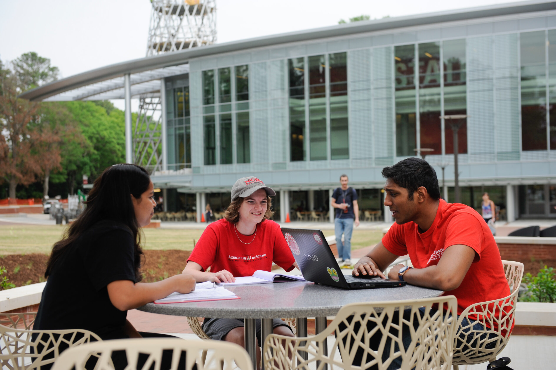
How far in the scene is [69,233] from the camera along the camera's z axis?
2.36 metres

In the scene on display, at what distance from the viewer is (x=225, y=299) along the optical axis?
7.77 feet

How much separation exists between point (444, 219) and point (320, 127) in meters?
29.3

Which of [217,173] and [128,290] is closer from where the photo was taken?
[128,290]

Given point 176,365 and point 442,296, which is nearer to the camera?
point 176,365

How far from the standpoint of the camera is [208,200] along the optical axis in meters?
36.3

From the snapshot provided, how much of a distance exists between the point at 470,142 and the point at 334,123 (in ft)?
28.1

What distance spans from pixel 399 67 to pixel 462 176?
7.80m

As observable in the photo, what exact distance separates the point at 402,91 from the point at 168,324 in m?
26.5

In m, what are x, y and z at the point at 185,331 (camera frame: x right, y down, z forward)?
(-1.08, 1.71, 5.50)

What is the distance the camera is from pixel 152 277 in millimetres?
8875

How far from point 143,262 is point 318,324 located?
1.08 metres

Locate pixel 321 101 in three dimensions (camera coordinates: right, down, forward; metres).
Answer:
(2.93, -5.60, 31.61)

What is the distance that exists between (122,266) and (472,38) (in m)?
29.6

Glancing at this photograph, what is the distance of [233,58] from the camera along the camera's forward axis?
3409cm

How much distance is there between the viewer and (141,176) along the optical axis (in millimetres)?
2445

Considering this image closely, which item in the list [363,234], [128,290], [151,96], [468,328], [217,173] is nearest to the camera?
[128,290]

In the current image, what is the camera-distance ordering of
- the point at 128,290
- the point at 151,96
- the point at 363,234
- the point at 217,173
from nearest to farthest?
the point at 128,290, the point at 363,234, the point at 217,173, the point at 151,96

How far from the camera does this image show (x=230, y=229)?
11.6 feet

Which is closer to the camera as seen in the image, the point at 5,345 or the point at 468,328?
the point at 5,345

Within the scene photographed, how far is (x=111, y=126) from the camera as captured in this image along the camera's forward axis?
6838cm

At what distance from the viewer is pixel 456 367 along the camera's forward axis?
3158 mm

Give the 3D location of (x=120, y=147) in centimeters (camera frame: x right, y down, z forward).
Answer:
(-2303, -544, 6869)
